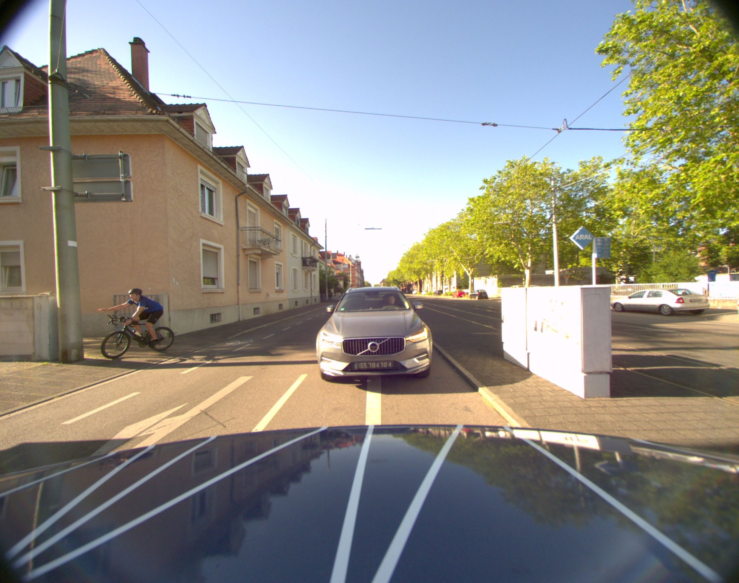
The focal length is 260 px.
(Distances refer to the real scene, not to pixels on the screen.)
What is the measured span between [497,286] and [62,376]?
4556 cm

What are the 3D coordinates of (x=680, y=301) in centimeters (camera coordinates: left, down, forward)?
(-1567, 49, 1310)

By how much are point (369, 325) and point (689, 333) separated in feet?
34.4

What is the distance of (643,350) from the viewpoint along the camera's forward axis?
19.9ft

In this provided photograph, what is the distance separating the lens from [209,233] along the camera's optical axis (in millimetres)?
11712

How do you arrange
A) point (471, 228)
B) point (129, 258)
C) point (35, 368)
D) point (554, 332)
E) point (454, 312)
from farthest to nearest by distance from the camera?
point (471, 228) → point (454, 312) → point (129, 258) → point (35, 368) → point (554, 332)

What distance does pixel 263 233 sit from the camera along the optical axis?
1740 centimetres

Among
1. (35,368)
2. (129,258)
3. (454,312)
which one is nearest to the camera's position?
(35,368)

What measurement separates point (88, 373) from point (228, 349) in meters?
3.03

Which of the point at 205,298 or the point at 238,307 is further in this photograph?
the point at 238,307

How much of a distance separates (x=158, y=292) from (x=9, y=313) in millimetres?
3493

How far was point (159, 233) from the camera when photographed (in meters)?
9.26

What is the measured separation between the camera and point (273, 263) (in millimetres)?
18942

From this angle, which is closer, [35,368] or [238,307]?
[35,368]

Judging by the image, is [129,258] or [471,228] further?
[471,228]

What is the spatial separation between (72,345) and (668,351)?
13.4 metres

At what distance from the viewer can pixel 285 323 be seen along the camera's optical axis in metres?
14.7

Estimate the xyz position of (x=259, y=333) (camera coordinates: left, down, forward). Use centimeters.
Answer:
(484, 184, 1158)

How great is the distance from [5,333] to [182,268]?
4.71 m

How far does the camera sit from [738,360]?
506 cm

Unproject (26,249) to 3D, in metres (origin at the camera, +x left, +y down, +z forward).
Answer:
(12.02, -1.46, 9.34)

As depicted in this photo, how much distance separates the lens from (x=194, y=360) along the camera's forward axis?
7021mm

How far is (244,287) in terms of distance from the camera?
14729mm
